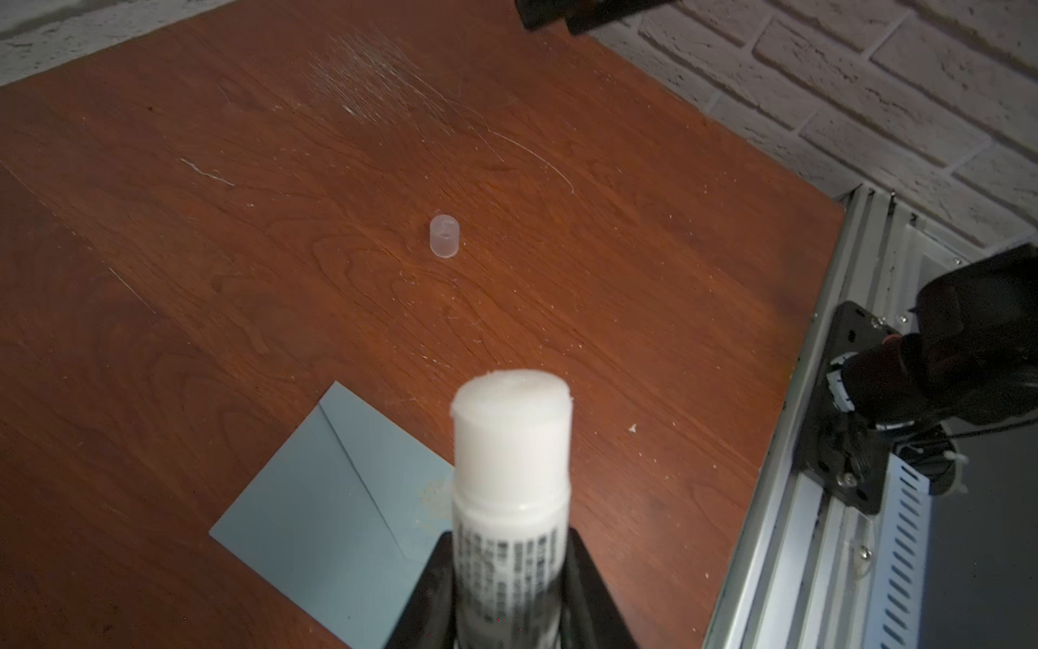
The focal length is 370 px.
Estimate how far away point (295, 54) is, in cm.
40.1
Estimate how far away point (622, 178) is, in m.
0.416
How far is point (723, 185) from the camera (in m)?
0.445
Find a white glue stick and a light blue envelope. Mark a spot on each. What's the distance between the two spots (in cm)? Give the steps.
White glue stick: at (513, 406), depth ≈ 6.2 cm
Light blue envelope: at (337, 521), depth ≈ 23.8 cm
Offset across the image ≈ 15.1 cm
Depth offset = 23.8 − 6.2 = 17.6 cm
Total distance = √(offset across the image² + depth offset²) = √(15.1² + 17.6²) = 23.2 cm
